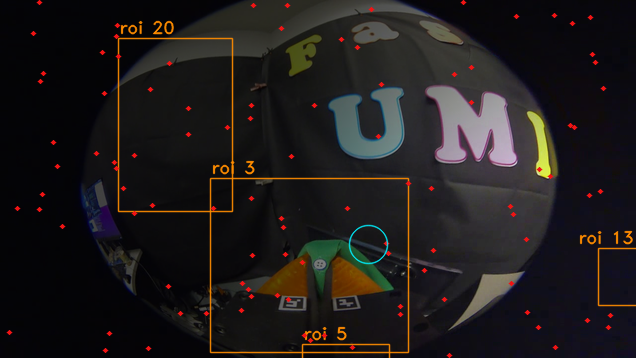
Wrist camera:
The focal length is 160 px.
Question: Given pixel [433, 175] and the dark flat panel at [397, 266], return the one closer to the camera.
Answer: The dark flat panel at [397, 266].

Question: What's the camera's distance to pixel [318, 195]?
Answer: 0.858 m.

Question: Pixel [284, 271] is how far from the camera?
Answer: 0.099 m.

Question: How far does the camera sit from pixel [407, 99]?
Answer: 0.456 m.

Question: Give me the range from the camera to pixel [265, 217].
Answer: 1.055 m.

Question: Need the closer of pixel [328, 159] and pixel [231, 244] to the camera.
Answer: Pixel [328, 159].

